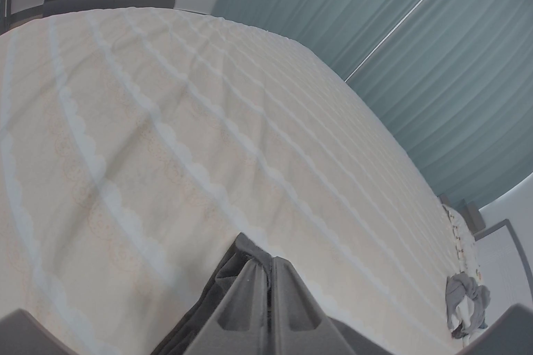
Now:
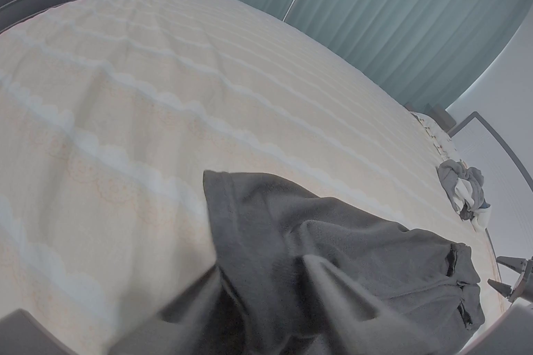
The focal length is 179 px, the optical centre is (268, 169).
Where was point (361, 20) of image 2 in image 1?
[421, 100]
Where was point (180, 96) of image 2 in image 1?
[210, 172]
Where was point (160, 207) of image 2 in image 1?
[155, 286]
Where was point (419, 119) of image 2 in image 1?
[449, 215]
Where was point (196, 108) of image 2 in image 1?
[220, 192]
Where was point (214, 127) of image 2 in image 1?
[230, 218]
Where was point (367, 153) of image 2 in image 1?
[375, 265]
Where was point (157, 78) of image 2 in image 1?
[197, 143]
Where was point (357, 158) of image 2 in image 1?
[361, 271]
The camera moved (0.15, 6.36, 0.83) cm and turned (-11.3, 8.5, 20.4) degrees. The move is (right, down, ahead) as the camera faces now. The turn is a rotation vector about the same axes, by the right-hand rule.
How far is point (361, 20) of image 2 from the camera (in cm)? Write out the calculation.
In image 1: (421, 100)
Lens distortion: too large to triangulate
Estimated depth ≈ 101.2 cm
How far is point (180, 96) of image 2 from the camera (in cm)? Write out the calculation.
In image 1: (210, 172)
Lens distortion: too large to triangulate
Estimated depth ≈ 15.1 cm
